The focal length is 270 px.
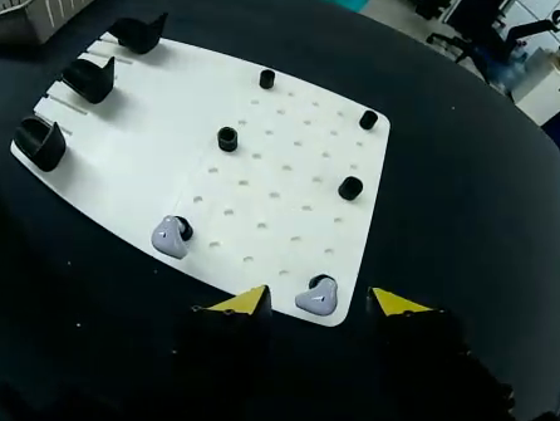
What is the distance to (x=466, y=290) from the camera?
0.510ft

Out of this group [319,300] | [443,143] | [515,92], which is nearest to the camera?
[319,300]

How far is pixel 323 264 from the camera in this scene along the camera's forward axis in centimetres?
14.5

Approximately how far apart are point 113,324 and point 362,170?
7.35 inches

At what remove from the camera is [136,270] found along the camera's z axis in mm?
137

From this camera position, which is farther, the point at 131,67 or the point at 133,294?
the point at 131,67

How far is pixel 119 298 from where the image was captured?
130 mm

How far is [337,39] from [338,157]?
15.7 centimetres

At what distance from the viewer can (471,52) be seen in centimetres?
144.2

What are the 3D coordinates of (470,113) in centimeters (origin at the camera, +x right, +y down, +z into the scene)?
(21.2, -10.8, 22.7)

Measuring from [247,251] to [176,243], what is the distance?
1.76 inches

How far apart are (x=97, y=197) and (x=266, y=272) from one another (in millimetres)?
116

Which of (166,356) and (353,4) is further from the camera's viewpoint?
(353,4)

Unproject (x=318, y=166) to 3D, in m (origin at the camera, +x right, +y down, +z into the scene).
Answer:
(0.024, -0.028, 0.165)

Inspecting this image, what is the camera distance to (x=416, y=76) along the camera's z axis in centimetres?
23.0

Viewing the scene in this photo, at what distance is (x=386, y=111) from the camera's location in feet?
0.663

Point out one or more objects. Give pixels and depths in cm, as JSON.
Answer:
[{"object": "grey earbud", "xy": [318, 295], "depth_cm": 10.8}]

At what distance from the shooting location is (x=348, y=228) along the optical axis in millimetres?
154
